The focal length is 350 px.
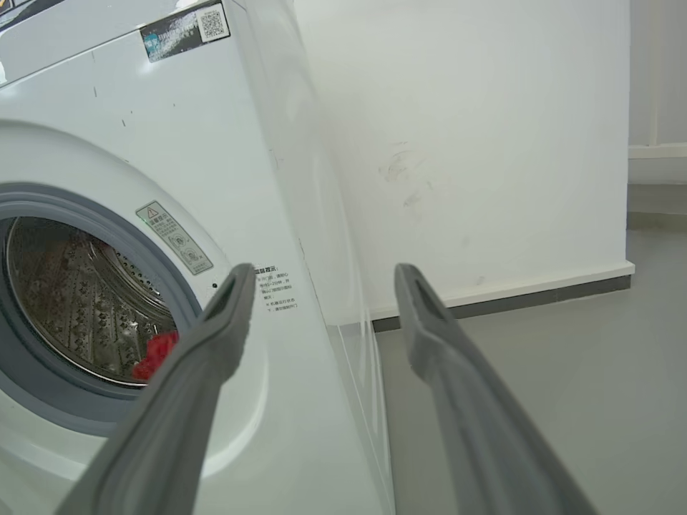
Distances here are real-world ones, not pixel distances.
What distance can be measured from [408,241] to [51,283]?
815 mm

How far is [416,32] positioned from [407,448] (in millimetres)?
883

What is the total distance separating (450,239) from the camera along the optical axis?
957 millimetres

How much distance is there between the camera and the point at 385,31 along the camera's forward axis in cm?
77.9

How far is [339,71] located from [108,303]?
73.9 cm

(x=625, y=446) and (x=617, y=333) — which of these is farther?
(x=617, y=333)

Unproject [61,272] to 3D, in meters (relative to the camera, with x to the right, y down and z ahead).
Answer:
(-0.569, 0.030, 0.665)

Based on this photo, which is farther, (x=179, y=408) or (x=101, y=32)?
(x=101, y=32)

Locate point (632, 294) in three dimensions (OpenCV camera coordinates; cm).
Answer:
(75.8, 9.7, 95.4)

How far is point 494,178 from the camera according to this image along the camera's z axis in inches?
35.00

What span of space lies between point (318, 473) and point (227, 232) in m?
0.325

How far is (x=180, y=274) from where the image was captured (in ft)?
1.156

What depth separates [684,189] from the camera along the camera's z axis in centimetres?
127.6

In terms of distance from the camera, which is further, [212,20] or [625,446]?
[625,446]

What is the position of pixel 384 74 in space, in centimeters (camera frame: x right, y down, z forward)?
(9.5, -42.4, 81.3)

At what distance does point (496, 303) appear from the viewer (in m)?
1.014

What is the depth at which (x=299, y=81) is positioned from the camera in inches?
20.04

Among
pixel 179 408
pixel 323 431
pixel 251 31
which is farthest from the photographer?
pixel 323 431

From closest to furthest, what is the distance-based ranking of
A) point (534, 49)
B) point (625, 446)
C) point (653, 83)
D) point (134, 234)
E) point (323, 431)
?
point (134, 234), point (323, 431), point (625, 446), point (534, 49), point (653, 83)

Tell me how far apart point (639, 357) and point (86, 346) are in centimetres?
114.9

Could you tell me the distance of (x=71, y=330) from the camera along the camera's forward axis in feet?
2.125

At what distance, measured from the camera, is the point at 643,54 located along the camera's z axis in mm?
1197

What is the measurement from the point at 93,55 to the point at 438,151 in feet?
2.487
